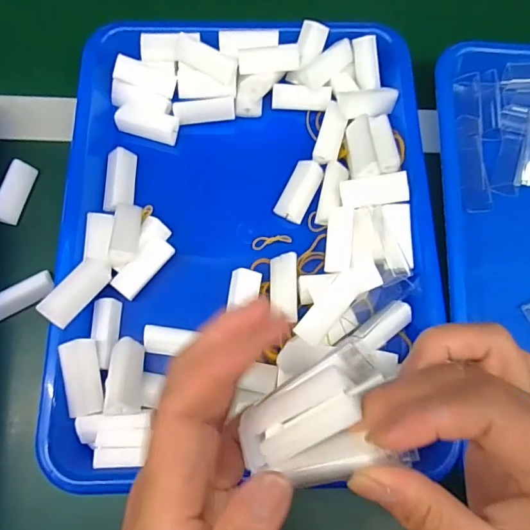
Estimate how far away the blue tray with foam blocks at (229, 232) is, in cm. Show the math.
Edge pixels: (126, 23), (126, 492)
True size: about 33.0 cm
Apparent size = 492 - 23 = 469 px
Focal length: about 460 px
Distance from the camera = focal length * true size / apparent size = 460 * 33.0 / 469 = 32.4 cm
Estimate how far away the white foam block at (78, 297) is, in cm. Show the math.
Edge pixels: (47, 320), (106, 261)
True size: about 5.3 cm
Apparent size = sqrt((106 - 47)^2 + (320 - 261)^2) = 83 px
Distance from the camera = focal length * true size / apparent size = 460 * 5.3 / 83 = 29.4 cm
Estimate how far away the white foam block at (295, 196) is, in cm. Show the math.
Edge pixels: (314, 161), (285, 219)
True size: about 4.8 cm
Apparent size = sqrt((314 - 285)^2 + (219 - 161)^2) = 65 px
Distance from the camera = focal length * true size / apparent size = 460 * 4.8 / 65 = 34.0 cm
